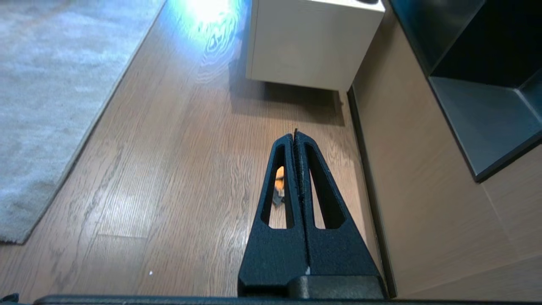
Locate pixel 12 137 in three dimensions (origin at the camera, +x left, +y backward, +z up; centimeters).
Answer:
(78.5, -81.9, 4.2)

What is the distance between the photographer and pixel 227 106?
3.405 feet

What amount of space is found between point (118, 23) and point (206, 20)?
1.322 feet

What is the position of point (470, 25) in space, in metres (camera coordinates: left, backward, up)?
(-0.414, -0.549, 0.259)

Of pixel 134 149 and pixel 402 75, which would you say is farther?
pixel 134 149

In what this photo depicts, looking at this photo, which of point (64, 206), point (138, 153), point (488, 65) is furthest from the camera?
point (138, 153)

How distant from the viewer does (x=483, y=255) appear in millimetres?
435

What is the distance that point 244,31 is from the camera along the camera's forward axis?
1.36 m

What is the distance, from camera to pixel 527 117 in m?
0.58

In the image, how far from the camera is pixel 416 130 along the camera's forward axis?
64.2cm

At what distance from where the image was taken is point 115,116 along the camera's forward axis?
929 mm

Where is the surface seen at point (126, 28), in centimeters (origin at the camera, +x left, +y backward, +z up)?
(65.3, -122.4, 55.6)

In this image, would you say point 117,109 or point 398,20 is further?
point 117,109

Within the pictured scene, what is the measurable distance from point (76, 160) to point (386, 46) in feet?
3.31

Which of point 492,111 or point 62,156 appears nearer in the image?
point 492,111

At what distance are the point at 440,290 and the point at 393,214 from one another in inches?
8.51

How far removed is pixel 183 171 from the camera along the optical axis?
0.84 meters

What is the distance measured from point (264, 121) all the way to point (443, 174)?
2.061 ft

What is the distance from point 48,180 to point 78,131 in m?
0.18

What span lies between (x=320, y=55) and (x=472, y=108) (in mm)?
472

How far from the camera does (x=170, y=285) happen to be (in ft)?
2.15

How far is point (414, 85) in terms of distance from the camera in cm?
67.3

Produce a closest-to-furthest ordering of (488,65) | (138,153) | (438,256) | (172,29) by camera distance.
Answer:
(438,256), (488,65), (138,153), (172,29)
